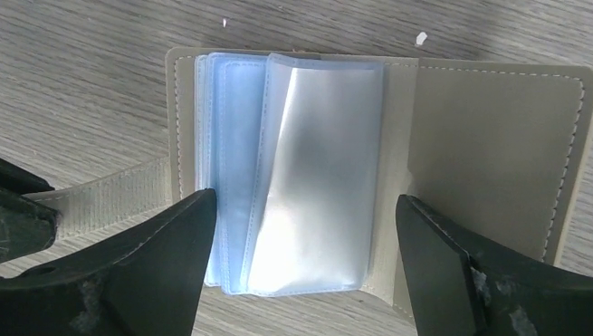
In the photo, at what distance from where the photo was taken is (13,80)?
0.631ft

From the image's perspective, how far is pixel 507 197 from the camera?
0.111 metres

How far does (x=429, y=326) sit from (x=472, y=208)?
38 mm

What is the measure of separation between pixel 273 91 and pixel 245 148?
0.079 feet

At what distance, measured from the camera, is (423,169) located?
135 mm

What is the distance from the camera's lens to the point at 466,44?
0.482 feet

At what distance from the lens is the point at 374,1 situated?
5.89 inches

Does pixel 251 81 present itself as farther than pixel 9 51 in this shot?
No

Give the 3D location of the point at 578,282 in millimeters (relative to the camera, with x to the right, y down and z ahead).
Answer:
(48, 20, 65)

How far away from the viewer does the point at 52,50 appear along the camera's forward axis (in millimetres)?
183

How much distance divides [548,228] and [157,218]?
0.110 metres

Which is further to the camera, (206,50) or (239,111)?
(206,50)

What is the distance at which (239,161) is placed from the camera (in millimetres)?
146

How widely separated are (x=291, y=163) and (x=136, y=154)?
89 mm

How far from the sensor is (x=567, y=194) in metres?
0.098

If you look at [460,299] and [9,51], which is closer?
[460,299]

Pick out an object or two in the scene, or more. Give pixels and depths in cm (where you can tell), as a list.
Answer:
- card holder (485, 148): 11.4 cm
- strap (105, 207): 13.9 cm
- fanned clear sleeves (322, 167)
- counter (60, 13): 17.8 cm

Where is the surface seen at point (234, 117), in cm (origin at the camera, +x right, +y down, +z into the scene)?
(-2.2, -1.8, 14.1)
